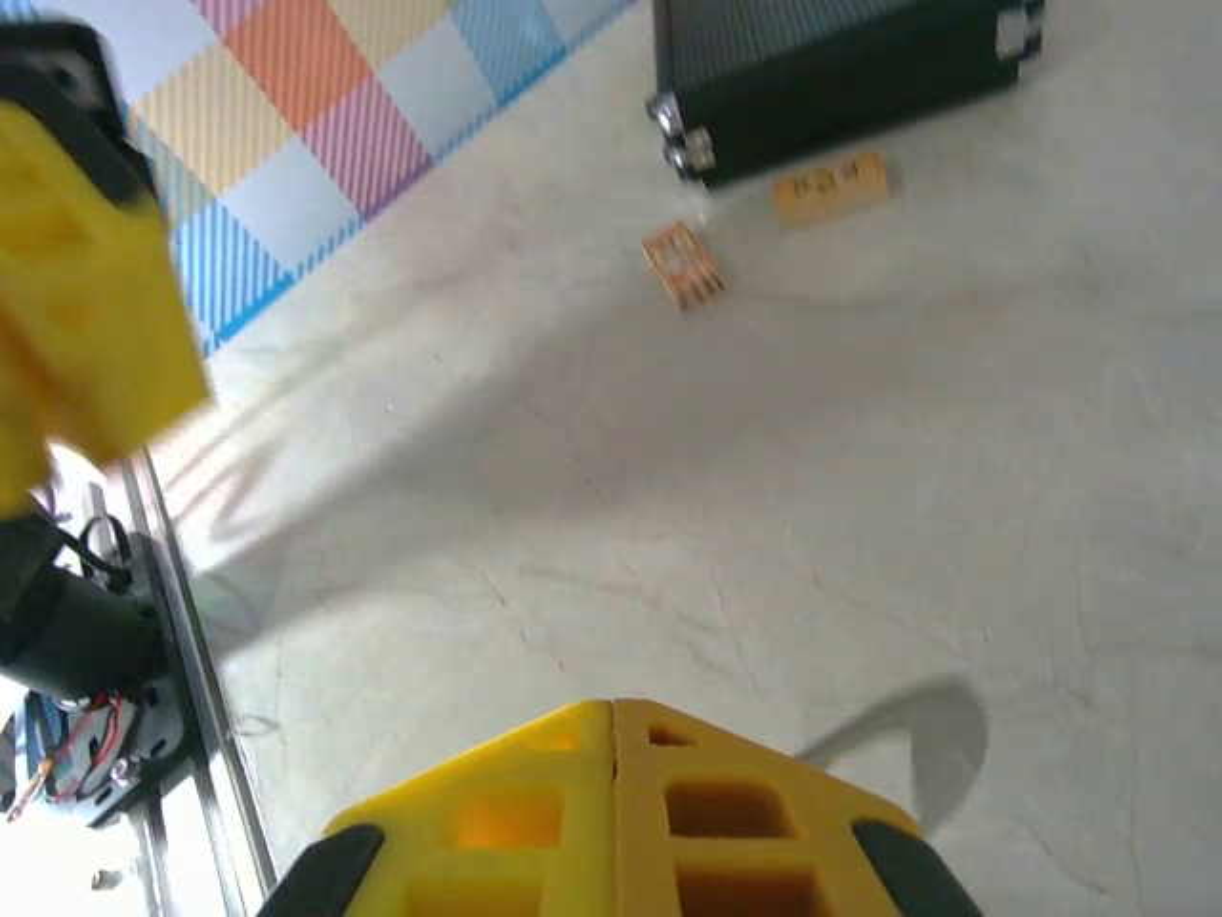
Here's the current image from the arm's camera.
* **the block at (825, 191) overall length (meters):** 0.061
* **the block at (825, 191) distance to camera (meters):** 0.414
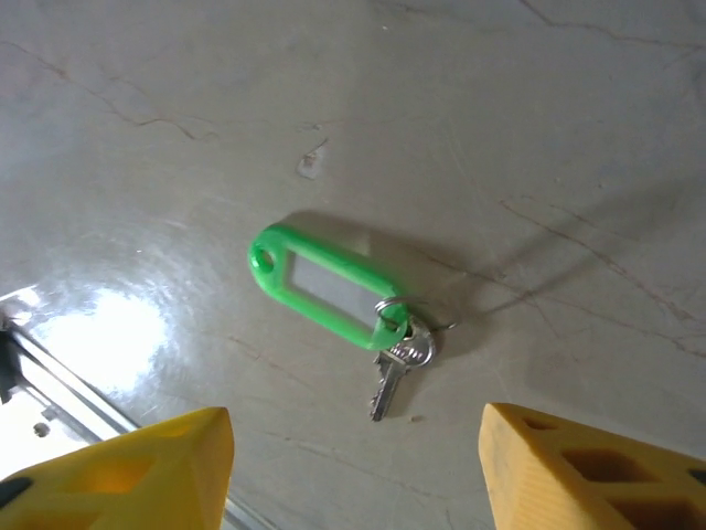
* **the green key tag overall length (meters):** 0.047
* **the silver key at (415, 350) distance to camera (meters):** 0.110
